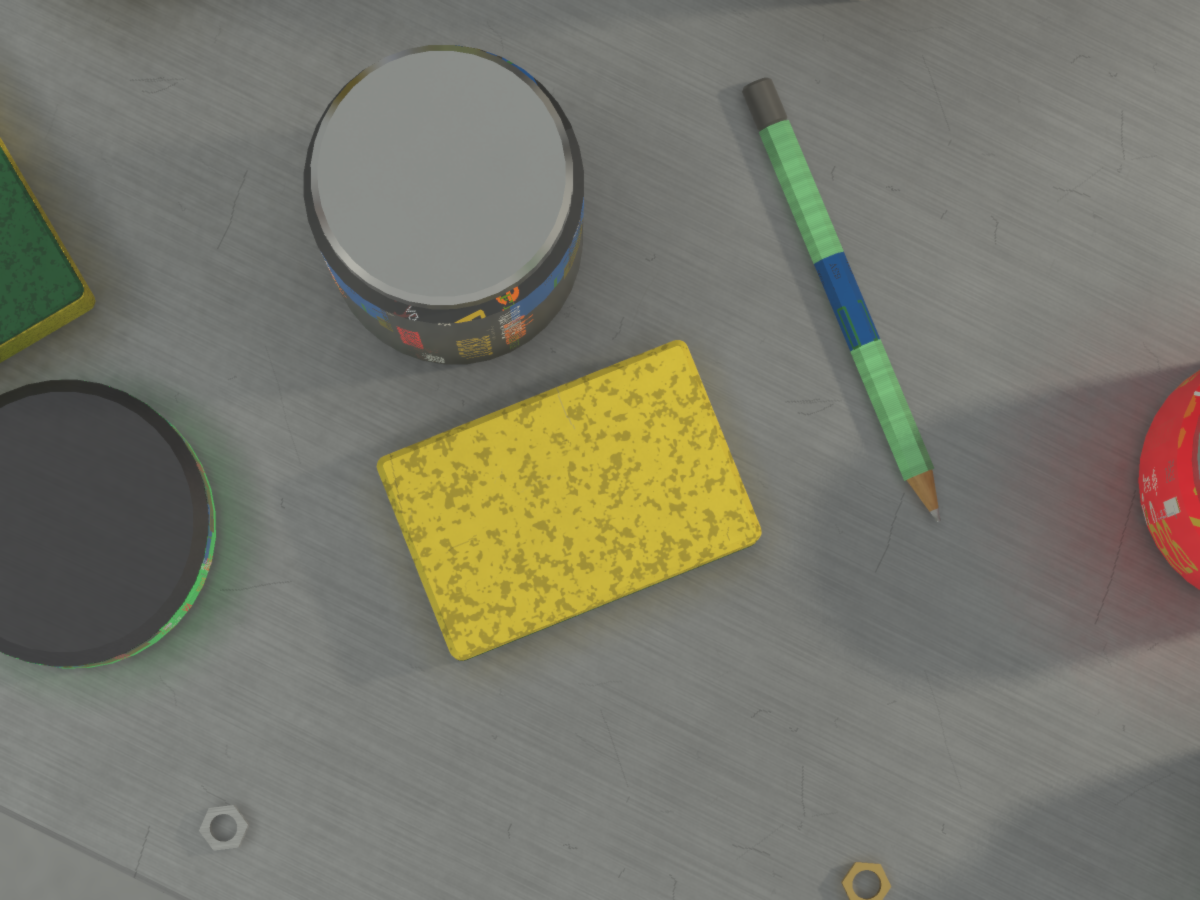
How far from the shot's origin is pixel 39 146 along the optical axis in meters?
1.266

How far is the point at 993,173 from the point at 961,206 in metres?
0.014

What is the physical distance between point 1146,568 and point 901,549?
7.5cm

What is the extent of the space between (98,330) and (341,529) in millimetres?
96

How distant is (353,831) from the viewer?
125.1cm

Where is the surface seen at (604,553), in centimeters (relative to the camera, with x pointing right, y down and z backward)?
(0.1, 3.1, -122.7)

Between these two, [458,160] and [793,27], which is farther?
[793,27]

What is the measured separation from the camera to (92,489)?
4.013ft

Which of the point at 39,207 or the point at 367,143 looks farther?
the point at 39,207

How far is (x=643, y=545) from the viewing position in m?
1.228

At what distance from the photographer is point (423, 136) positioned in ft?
3.681

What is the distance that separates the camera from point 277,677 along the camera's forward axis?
125.4 cm

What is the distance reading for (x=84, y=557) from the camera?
1.222m

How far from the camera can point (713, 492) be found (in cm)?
122.9

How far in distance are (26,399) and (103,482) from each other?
0.034 m

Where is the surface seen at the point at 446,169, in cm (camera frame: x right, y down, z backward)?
(-4.1, -7.6, -112.1)

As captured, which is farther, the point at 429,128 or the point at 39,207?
the point at 39,207
